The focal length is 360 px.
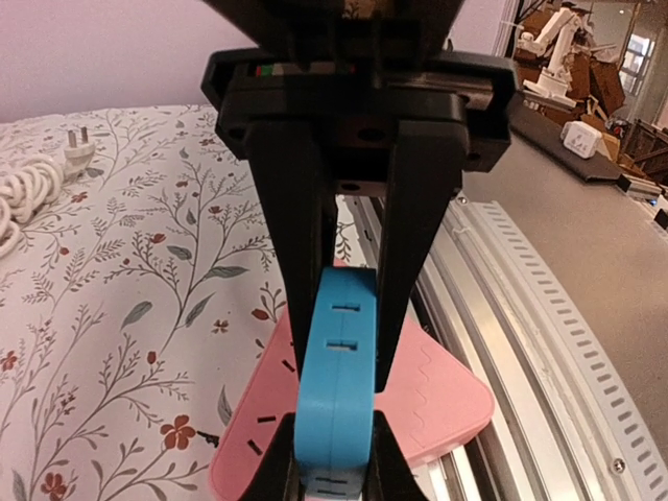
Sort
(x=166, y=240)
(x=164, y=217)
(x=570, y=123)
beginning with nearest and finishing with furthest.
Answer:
(x=166, y=240), (x=164, y=217), (x=570, y=123)

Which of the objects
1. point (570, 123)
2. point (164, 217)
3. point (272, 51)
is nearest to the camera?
point (272, 51)

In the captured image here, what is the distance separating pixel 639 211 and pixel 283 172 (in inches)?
25.10

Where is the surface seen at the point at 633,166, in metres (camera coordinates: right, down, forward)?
(1.962, -0.511, 1.693)

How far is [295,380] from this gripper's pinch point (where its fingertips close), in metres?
0.058

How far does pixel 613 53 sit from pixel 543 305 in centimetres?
463.6

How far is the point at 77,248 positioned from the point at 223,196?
0.135 m

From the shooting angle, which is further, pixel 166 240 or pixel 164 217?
pixel 164 217

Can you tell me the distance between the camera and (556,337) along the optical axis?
0.219 metres

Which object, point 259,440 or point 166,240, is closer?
point 259,440

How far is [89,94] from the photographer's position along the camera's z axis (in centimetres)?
49.3

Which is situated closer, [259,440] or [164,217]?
[259,440]

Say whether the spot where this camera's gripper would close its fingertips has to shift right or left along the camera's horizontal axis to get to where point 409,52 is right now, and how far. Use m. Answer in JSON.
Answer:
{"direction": "right", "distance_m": 0.020}

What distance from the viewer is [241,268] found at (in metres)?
0.240

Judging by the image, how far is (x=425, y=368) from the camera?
0.160 metres

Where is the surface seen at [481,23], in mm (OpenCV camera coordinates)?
(271, -397, 514)

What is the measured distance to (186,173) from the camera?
32.8cm

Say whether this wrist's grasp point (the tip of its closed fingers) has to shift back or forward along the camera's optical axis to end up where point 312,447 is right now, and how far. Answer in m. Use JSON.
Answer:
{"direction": "back", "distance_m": 0.026}

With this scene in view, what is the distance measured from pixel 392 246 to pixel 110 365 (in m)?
0.171

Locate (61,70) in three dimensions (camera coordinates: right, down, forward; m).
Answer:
(-0.476, -0.309, 0.451)

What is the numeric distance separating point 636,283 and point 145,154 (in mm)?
561

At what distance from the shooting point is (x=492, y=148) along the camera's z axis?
0.374ft

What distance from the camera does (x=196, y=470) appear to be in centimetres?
13.4

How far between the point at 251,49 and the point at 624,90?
5120mm

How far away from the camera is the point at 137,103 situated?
52.4cm

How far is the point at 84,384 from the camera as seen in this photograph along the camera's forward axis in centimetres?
15.2

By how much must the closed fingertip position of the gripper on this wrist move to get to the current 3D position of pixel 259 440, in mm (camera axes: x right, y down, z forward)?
(-29, 25, 33)
